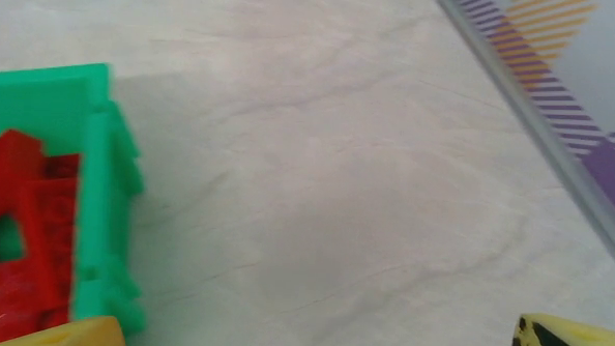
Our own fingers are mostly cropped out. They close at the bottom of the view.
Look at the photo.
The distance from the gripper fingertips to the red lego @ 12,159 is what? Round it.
Estimated at 8 in.
